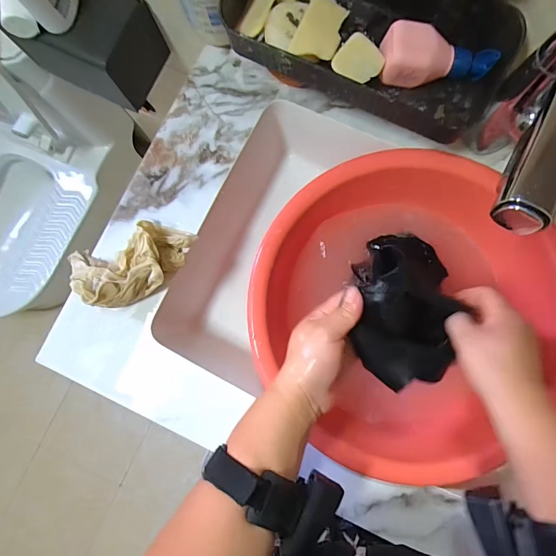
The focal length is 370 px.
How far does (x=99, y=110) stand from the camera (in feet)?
3.23

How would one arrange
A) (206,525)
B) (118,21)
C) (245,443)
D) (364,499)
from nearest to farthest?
(206,525) → (245,443) → (364,499) → (118,21)

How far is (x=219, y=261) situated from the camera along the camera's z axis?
497mm

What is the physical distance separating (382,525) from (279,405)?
0.20 metres

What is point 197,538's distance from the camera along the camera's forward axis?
0.26m

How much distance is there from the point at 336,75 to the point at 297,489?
36.6 cm

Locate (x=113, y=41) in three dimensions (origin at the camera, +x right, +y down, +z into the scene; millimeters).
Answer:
(-229, -331, 527)

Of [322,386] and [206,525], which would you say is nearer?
[206,525]

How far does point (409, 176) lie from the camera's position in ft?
1.44

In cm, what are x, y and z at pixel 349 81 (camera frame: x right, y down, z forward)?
(6.7, -18.5, 34.0)

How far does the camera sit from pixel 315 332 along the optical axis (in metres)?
0.32

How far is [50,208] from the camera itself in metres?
1.02

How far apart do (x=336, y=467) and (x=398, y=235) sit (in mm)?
292

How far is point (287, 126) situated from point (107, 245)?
0.27 meters

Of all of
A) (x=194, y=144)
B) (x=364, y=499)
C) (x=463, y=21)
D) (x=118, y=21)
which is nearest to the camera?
(x=463, y=21)

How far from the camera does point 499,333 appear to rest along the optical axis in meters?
0.30

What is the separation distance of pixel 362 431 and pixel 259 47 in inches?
16.68

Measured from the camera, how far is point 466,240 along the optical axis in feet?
1.48

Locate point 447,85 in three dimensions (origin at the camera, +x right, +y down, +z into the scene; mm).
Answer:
(172, -194, 360)

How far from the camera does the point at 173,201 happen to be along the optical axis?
42.0 centimetres

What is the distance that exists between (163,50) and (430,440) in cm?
71.0

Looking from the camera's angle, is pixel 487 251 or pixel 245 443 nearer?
pixel 245 443
